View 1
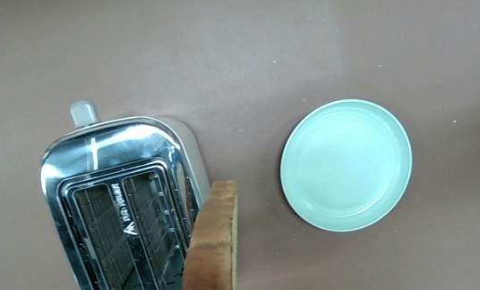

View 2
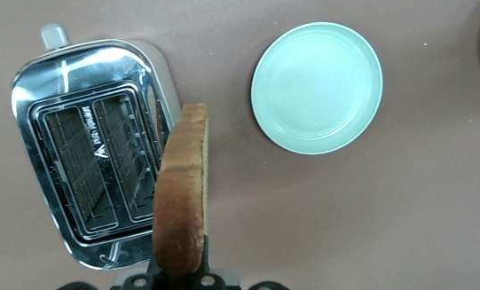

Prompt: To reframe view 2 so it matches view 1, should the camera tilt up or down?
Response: up

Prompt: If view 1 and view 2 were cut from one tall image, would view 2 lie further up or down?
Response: down

